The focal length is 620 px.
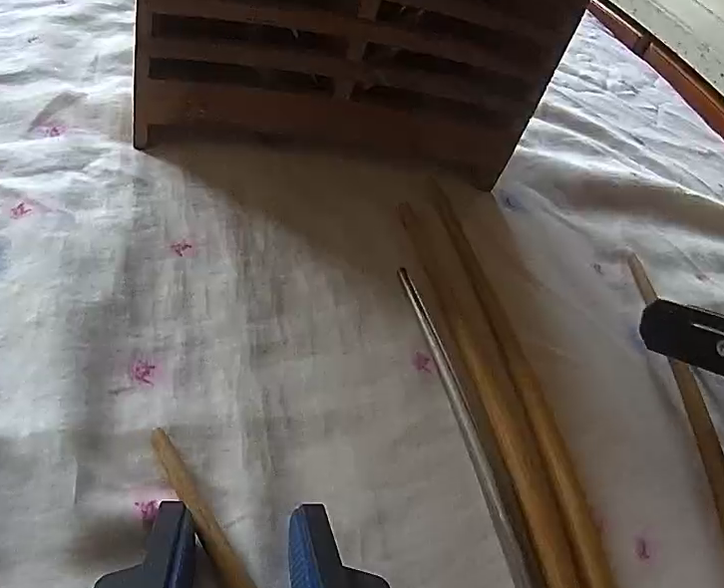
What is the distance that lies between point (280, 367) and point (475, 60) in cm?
12.7

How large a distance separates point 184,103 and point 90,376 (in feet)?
0.34

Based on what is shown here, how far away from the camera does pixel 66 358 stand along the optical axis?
0.492 feet

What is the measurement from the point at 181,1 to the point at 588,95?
260 mm

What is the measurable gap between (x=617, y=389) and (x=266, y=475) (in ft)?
0.39

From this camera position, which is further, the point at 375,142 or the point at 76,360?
the point at 375,142

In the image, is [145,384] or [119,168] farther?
[119,168]

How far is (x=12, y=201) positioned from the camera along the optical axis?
177 mm

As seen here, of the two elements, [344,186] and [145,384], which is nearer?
[145,384]

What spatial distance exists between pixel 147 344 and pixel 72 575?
0.06 meters

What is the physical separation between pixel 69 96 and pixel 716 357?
0.25 metres

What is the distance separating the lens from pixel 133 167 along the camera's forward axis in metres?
0.20

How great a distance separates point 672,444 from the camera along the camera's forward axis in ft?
0.61

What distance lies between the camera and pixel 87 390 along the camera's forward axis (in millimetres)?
145

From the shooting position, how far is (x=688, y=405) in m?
0.20

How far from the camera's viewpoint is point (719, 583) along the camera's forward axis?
0.15 meters

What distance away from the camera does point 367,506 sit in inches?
5.80

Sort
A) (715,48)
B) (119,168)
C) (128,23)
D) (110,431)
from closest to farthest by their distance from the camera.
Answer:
(110,431), (119,168), (128,23), (715,48)

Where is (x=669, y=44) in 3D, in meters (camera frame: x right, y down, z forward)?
(0.309, -0.244, 0.532)

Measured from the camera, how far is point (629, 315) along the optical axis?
0.22 meters

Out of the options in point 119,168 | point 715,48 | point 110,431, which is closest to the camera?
point 110,431

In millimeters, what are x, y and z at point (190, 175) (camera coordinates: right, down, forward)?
(-56, -41, 206)

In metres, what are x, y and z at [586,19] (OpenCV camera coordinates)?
(0.193, -0.225, 0.465)
